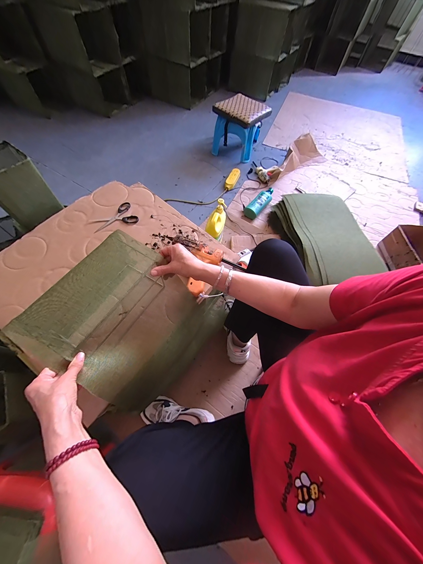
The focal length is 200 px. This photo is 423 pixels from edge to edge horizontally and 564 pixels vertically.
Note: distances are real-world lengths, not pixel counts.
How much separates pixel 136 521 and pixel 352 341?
1.114ft

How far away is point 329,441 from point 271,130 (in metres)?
2.09

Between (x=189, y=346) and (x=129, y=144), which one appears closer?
(x=189, y=346)

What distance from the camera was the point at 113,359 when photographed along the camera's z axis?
15.95 inches

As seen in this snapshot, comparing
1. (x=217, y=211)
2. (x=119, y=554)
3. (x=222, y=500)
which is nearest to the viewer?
(x=119, y=554)

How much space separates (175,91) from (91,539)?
93.64 inches

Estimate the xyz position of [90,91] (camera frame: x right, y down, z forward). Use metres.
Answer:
(-0.910, -1.440, 1.518)

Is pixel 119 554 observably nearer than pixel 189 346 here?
Yes

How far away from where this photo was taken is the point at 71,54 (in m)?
1.31

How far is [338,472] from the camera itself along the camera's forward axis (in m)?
0.17

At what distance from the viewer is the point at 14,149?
0.62m

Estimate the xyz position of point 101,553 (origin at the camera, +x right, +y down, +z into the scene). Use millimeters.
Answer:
(-111, 275, 204)

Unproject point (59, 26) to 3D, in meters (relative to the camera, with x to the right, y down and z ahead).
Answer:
(-0.902, -1.511, 1.191)

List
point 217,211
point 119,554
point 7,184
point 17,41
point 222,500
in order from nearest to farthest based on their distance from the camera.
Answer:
point 119,554 → point 222,500 → point 7,184 → point 217,211 → point 17,41

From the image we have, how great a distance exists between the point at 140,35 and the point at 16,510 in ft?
7.83

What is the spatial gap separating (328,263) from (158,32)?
194.8 centimetres

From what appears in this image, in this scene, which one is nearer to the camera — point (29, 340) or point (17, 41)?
point (29, 340)

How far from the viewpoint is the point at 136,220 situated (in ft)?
2.20

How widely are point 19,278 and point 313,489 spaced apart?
30.03 inches

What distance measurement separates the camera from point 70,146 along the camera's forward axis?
1.32m

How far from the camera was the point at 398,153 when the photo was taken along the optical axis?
1579mm

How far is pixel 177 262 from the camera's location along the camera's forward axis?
1.448ft

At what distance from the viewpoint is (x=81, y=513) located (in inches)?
8.76
